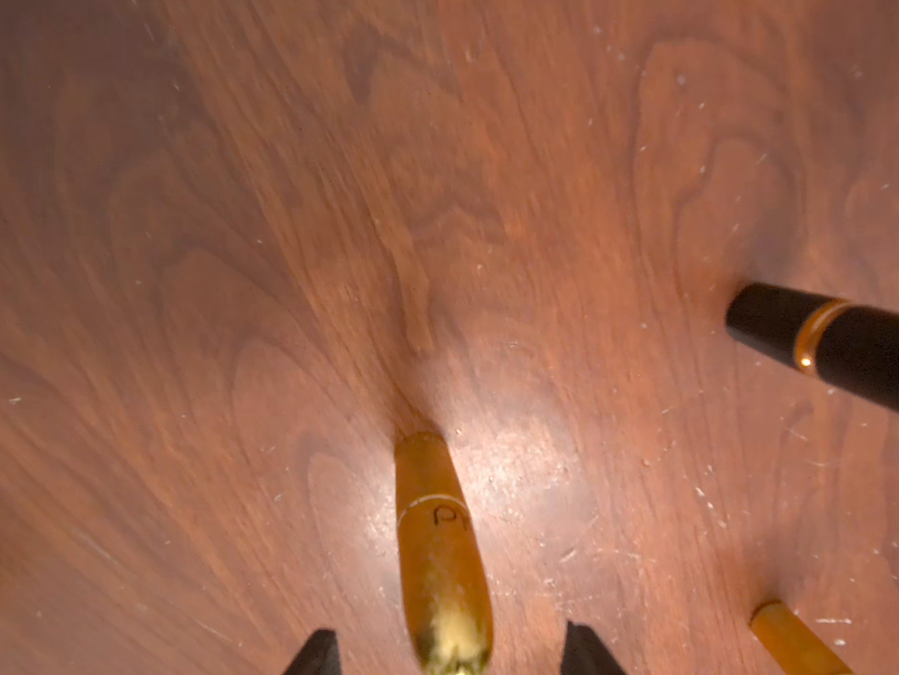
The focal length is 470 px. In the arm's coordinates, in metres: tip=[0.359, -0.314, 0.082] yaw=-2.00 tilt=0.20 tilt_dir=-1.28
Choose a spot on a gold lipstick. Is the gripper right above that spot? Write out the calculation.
Gold lipstick: at (441, 563)
Spot straight below the gripper: (457, 643)
Error right in the image ≈ -0.002 m
Error up in the image ≈ 0.010 m
Image right, in the arm's axes = (cos(yaw), sin(yaw)) = (cos(-2.00), sin(-2.00)) = (-0.416, -0.909)
Image up, in the arm's axes = (-sin(yaw), cos(yaw)) = (0.909, -0.416)
Move = error right · image right + error up · image up = -0.002 · (-0.416, -0.909) + 0.010 · (0.909, -0.416) = (0.010, -0.002) m
Goal = tip + move = (0.359, -0.314) + (0.010, -0.002) = (0.369, -0.316) m
Distance to move = √(0.010² + (-0.002)²) = 0.010 m
Lined up (within 0.02 m)? 0.010 < 0.02, so yes
